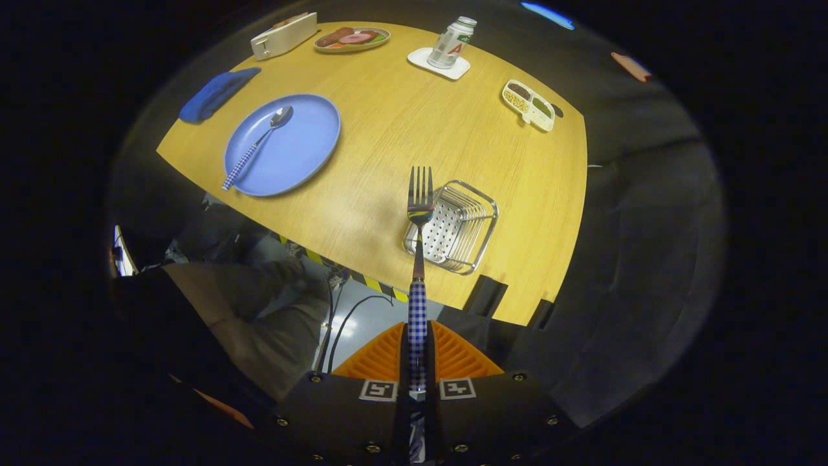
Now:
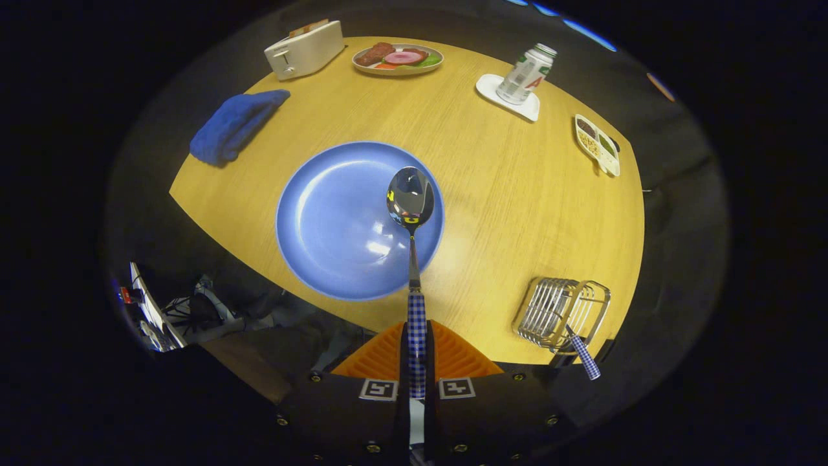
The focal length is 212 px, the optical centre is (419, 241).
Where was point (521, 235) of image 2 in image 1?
[415, 162]
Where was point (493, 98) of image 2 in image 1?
[421, 64]
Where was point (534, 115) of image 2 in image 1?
[457, 75]
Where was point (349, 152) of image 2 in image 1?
[285, 104]
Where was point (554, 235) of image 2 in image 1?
[453, 166]
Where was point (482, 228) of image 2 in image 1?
[377, 155]
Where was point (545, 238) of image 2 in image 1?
[442, 168]
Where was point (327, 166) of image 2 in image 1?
[268, 115]
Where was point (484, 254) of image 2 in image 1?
[375, 175]
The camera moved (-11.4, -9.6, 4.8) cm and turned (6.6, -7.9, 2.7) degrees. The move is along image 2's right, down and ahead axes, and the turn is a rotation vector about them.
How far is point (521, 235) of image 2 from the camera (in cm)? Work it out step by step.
In image 1: (415, 162)
Lens distortion: too large to triangulate
Estimated depth ≈ 28.1 cm
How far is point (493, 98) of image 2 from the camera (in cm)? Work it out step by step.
In image 1: (421, 64)
Lens distortion: too large to triangulate
Estimated depth ≈ 29.8 cm
